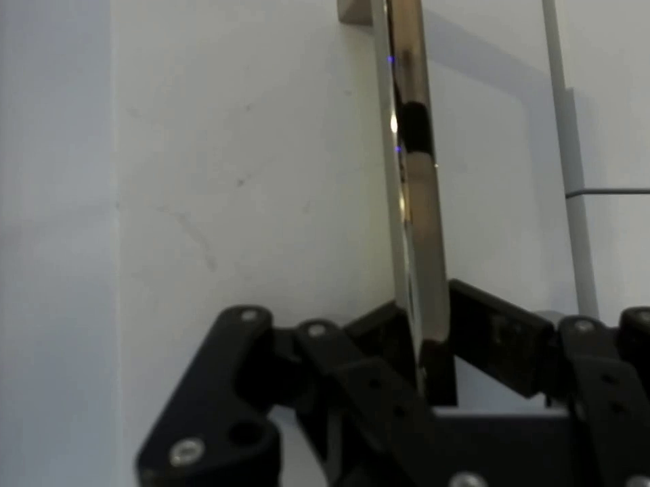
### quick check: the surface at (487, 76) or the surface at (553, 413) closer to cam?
surface at (553, 413)

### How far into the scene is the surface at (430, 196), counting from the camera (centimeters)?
13.6

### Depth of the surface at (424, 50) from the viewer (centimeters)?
14.2

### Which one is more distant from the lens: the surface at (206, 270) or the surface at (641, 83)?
surface at (641, 83)

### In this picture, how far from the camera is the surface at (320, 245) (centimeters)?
15.2

